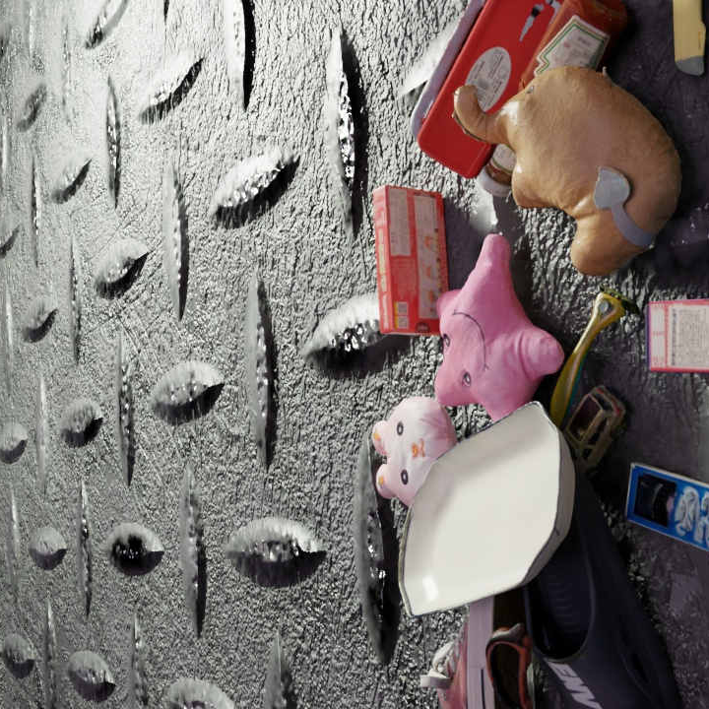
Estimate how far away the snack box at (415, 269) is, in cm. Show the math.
Edge pixels: (407, 187), (416, 334)
Real span across the line of sight ≈ 15.3 cm
Span in the image = √((416 − 407)² + (334 − 187)²) = 147 px
Focal length ≈ 900 px
Depth = focal length × real span / span in the image = 900 × 15.3 / 147 = 93.7 cm
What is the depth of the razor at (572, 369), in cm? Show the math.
Edge pixels: (631, 298), (551, 419)
Real span across the line of sight ≈ 12.5 cm
Span in the image = √((631 − 551)² + (419 − 298)²) = 145 px
Depth = focal length × real span / span in the image = 900 × 12.5 / 145 = 77.6 cm
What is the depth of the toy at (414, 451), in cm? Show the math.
Edge pixels: (444, 406), (378, 492)
Real span across the line of sight ≈ 11.5 cm
Span in the image = √((444 − 378)² + (492 − 406)²) = 108 px
Depth = focal length × real span / span in the image = 900 × 11.5 / 108 = 95.8 cm
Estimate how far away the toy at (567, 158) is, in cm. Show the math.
Edge pixels: (470, 84), (612, 273)
Real span across the line of sight ≈ 19.8 cm
Span in the image = √((612 − 470)² + (273 − 84)²) = 236 px
Depth = focal length × real span / span in the image = 900 × 19.8 / 236 = 75.5 cm
